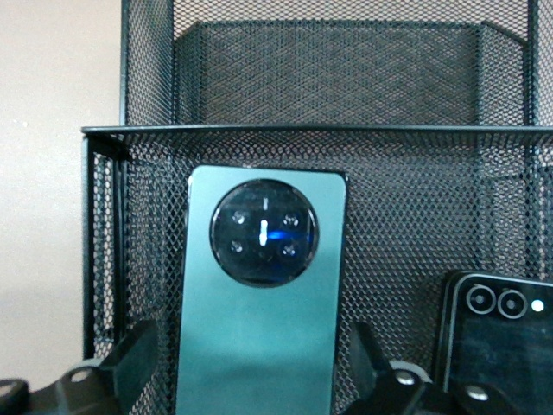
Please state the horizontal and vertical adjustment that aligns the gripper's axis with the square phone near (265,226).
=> You'd go 5 millimetres to the right and 55 millimetres up.
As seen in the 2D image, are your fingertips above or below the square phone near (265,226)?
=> In the 2D image, the fingertips are below the square phone near (265,226).
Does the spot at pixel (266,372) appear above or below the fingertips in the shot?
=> In the shot, the spot at pixel (266,372) is below the fingertips.
